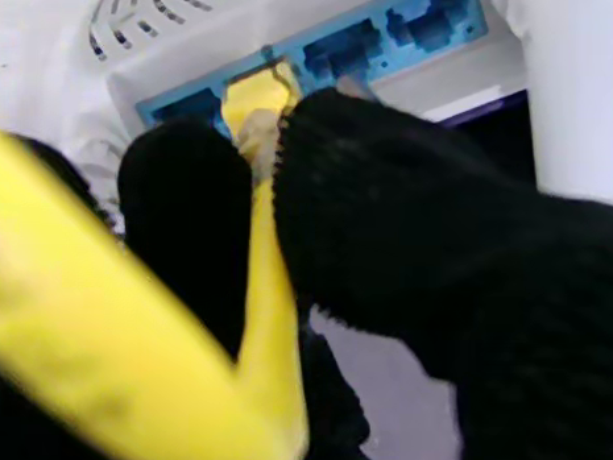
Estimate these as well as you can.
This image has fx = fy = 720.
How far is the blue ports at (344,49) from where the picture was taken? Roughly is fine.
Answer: 5 inches
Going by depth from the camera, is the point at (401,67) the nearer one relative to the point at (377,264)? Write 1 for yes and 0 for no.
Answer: 0
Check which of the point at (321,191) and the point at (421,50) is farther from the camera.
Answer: the point at (421,50)
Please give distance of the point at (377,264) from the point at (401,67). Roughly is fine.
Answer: 2 inches
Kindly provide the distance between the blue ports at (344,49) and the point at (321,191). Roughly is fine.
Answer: 2 inches
